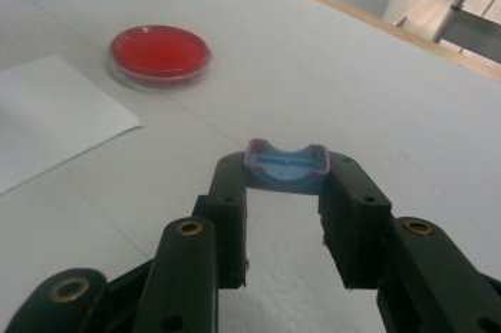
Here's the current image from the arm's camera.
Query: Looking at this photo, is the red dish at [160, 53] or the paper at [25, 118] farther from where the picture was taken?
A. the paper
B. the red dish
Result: B.
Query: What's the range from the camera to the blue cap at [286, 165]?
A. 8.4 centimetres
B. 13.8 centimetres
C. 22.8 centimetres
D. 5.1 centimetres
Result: A.
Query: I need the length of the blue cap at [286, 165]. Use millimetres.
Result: 22 millimetres.
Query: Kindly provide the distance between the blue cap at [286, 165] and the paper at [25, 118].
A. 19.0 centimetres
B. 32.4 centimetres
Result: A.
